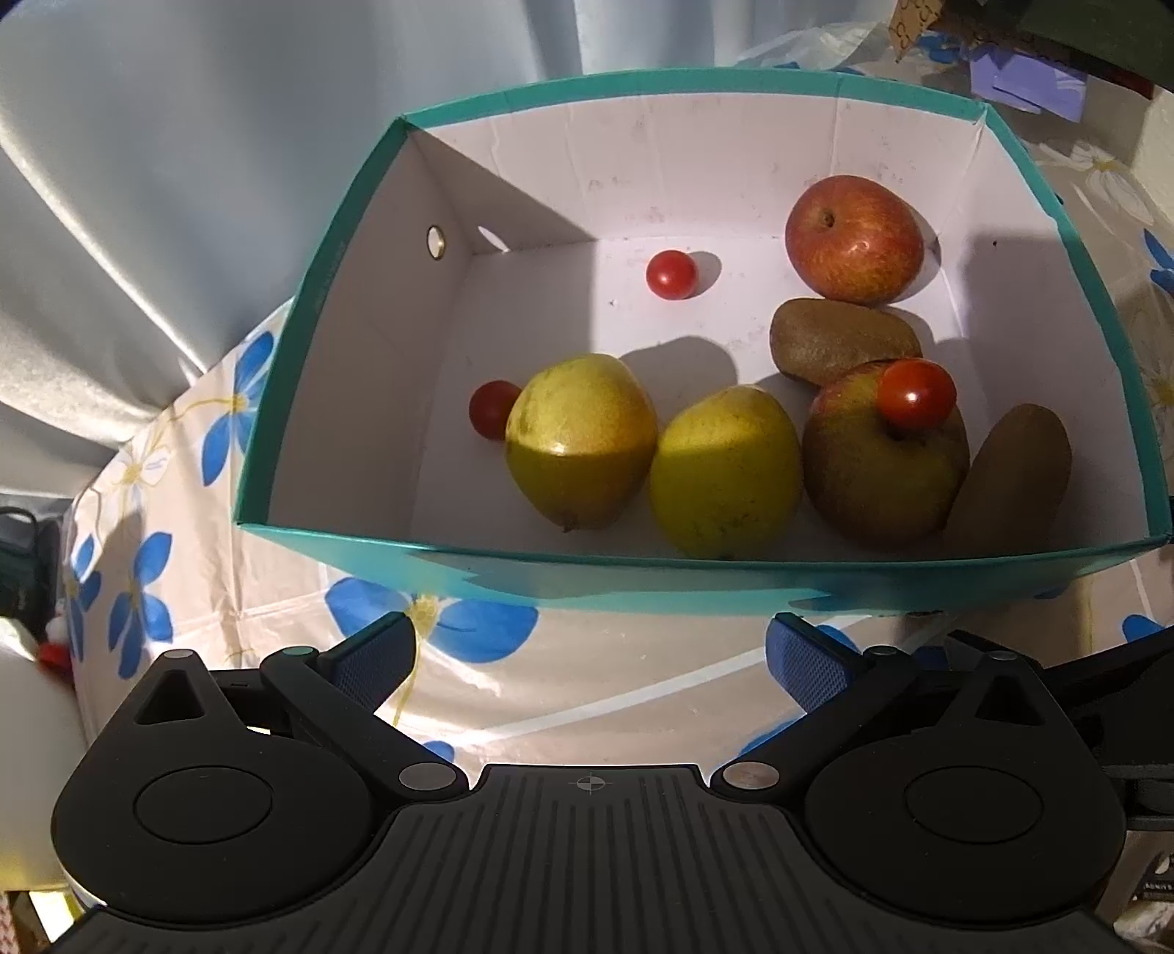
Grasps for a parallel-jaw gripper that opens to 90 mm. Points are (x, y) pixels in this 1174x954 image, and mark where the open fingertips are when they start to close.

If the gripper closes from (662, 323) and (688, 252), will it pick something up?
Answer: No

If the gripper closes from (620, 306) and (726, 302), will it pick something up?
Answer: No

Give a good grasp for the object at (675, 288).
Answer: [[619, 282], [730, 289]]

